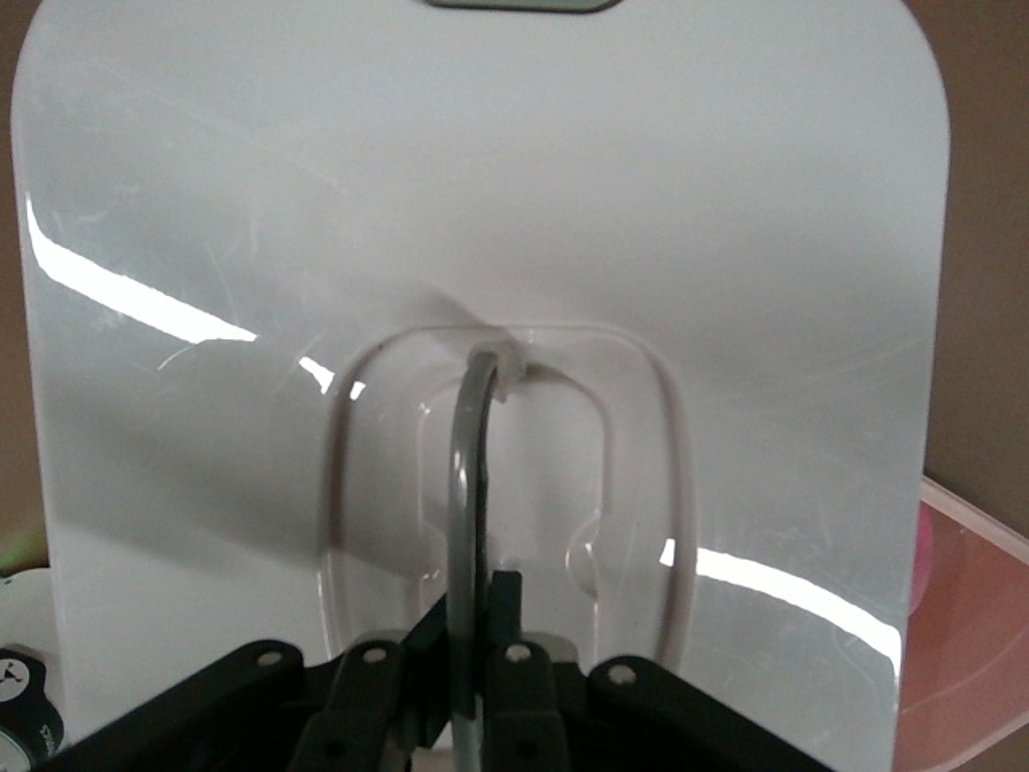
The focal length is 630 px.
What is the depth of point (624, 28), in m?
0.147
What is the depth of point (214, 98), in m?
0.145
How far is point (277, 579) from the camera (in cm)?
16.6
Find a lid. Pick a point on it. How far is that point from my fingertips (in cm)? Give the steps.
Where the fingertips would meet: pixel (480, 628), depth ≈ 16.4 cm
Lid: pixel (483, 193), depth ≈ 15.0 cm
Ahead = object depth - fingertip depth = 15.0 - 16.4 = -1.4 cm
Right of the fingertips ≈ 0.2 cm
Down from the fingertips ≈ -11.0 cm
Total distance = √(ahead² + right² + down²) = √((-1.4)² + 0.2² + (-11.0)²) = 11.1 cm
